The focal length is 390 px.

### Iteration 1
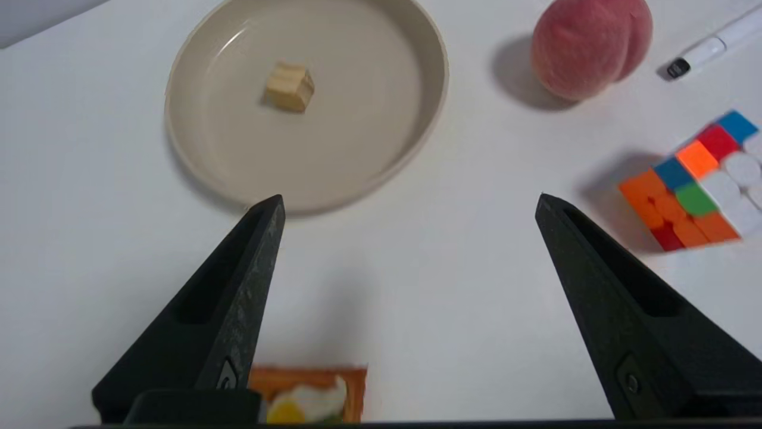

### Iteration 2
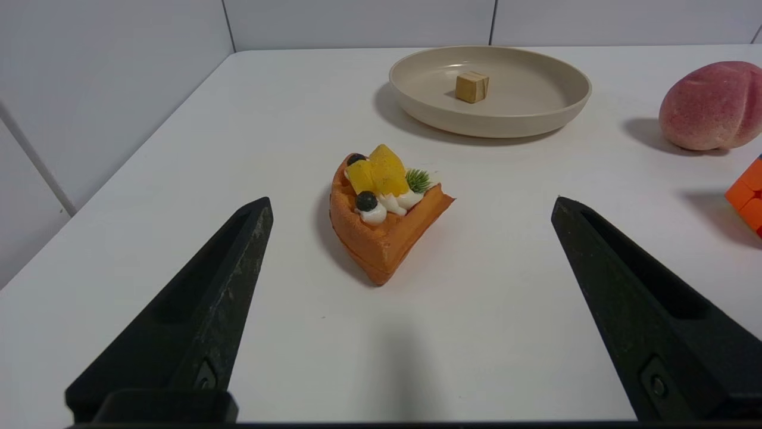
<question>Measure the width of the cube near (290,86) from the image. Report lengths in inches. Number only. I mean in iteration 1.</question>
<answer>1.5</answer>
